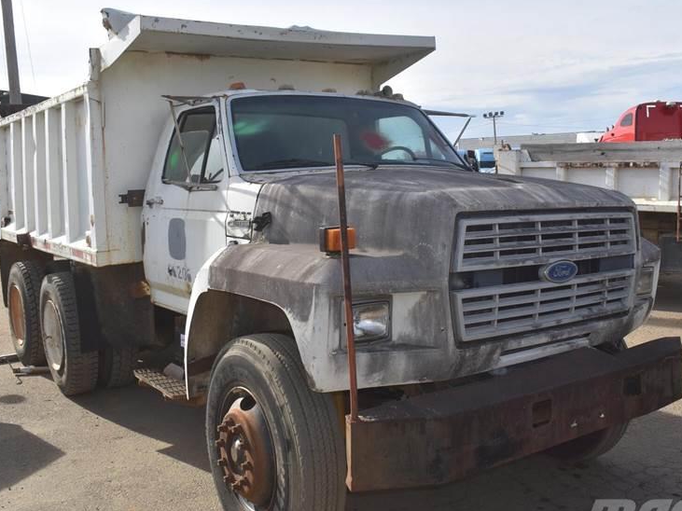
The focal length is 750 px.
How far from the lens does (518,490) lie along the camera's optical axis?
14.2ft

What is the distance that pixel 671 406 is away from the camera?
18.8 ft

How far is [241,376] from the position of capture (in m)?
3.47

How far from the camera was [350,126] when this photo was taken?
4.89 metres

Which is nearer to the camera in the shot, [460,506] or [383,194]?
[383,194]

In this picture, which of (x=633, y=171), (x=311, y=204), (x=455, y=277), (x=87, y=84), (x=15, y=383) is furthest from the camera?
(x=633, y=171)

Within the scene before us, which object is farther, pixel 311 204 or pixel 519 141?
pixel 519 141

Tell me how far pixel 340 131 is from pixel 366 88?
198 cm

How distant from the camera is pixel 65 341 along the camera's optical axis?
600 cm

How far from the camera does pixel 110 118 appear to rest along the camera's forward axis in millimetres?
5278

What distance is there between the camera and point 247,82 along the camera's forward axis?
5.88m

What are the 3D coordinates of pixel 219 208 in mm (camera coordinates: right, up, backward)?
(-711, 277, -4388)

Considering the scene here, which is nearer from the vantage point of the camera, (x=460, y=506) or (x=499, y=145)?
(x=460, y=506)

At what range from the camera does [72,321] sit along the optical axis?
6.02m

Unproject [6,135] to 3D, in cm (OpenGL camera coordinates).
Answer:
(-355, 127, -792)

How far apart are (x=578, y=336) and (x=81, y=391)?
4.24 metres

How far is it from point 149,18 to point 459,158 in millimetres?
2261

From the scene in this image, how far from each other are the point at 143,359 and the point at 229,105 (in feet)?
8.35

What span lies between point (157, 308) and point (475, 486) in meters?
2.60

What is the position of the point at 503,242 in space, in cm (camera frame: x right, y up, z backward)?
(72, 6, -331)

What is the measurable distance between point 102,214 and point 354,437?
310 cm

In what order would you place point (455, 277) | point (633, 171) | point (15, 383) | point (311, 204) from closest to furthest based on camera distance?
point (455, 277) → point (311, 204) → point (15, 383) → point (633, 171)

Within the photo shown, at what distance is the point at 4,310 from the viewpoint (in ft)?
36.1
